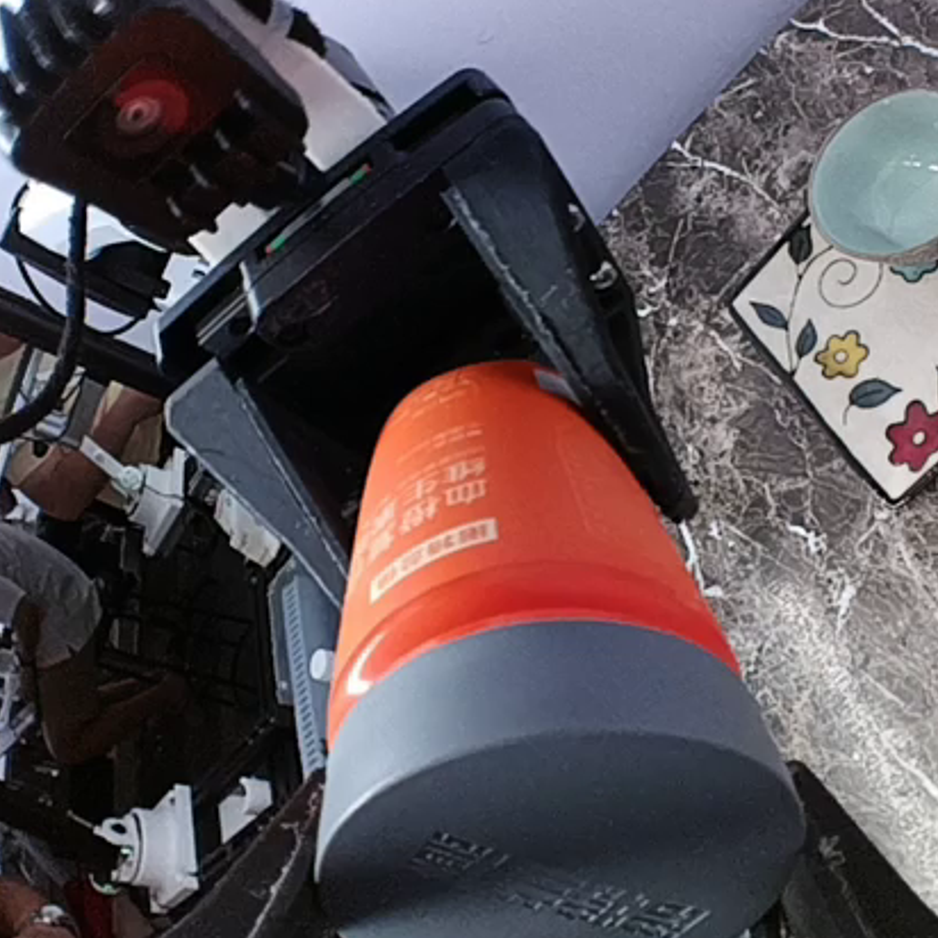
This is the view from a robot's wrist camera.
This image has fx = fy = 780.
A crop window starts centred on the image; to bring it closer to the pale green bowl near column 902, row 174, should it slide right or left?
right
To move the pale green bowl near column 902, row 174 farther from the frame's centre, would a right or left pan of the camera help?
left
